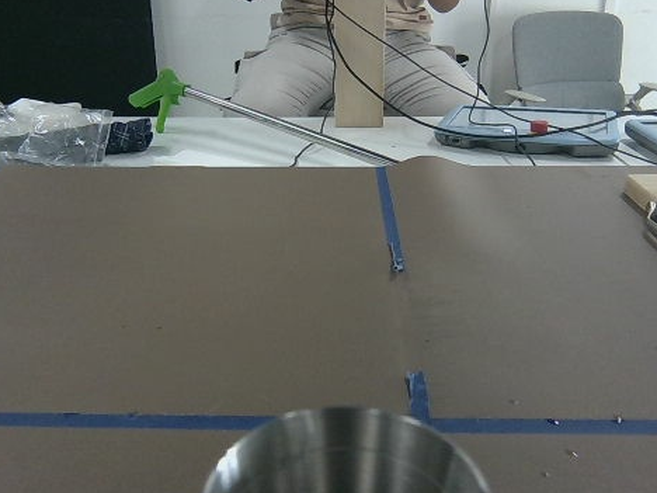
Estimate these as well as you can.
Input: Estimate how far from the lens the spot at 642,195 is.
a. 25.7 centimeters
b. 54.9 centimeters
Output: b.
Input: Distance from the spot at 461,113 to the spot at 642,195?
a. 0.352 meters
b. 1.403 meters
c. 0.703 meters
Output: c.
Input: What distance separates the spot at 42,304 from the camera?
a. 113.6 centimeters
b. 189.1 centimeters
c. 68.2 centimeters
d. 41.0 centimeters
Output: d.
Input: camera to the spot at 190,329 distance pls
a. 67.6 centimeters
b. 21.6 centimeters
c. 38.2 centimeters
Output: c.
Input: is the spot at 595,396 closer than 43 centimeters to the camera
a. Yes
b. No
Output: a.
